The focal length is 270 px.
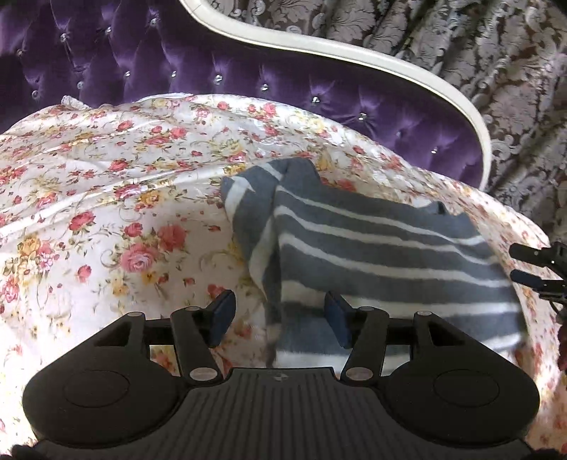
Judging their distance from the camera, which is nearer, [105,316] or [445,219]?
[105,316]

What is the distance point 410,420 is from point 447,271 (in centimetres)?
23.9

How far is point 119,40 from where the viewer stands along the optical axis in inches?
12.90

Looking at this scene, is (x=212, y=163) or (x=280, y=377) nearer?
(x=280, y=377)

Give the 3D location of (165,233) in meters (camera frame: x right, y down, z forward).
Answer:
(-0.089, -0.002, 0.192)

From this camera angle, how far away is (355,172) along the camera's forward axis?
1.217ft

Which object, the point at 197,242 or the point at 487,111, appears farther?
the point at 487,111

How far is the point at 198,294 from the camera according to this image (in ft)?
0.55

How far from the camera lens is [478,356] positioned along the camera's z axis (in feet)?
0.18

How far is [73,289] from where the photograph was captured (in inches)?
5.52

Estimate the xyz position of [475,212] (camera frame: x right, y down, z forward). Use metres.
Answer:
(0.400, -0.047, 0.432)

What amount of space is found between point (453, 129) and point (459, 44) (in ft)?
0.68

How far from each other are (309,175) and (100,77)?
467 millimetres

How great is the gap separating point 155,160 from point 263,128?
0.17m

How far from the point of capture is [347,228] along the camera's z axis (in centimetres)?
23.7

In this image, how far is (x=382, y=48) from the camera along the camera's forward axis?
403mm

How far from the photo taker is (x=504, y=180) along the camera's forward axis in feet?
1.78

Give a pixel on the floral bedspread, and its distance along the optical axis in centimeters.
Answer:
(106,198), 20.1 centimeters
